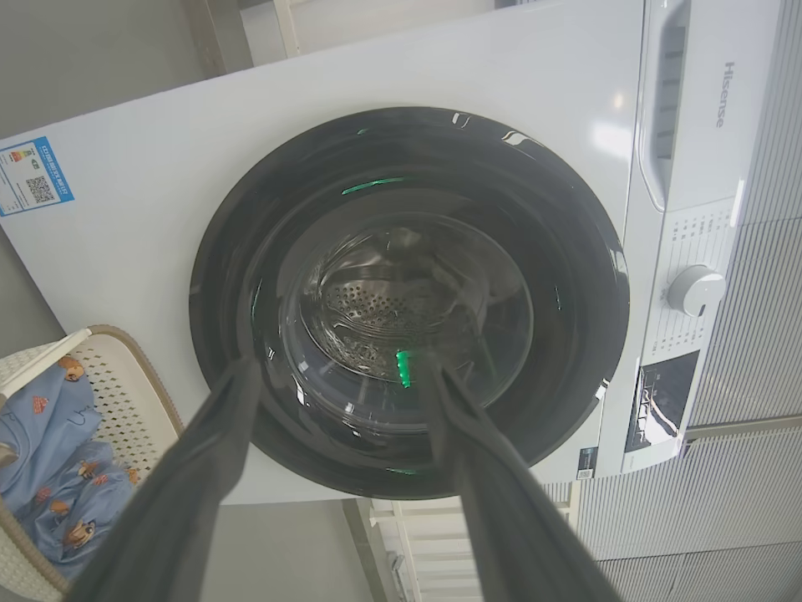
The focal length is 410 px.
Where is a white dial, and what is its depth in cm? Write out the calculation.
Position in the image: (696, 291)
Opposite edges: (685, 312), (707, 267)
Span in pixels = sqrt((707 - 685)^2 + (312 - 267)^2) = 50 px
True span: about 5.1 cm
Depth = focal length * true span / span in pixels = 410 * 5.1 / 50 = 41.8 cm
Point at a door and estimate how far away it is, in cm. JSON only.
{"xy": [234, 276], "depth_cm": 43.3}
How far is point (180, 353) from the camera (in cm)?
52.2
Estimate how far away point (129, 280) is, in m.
0.48
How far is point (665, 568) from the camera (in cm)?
181.8
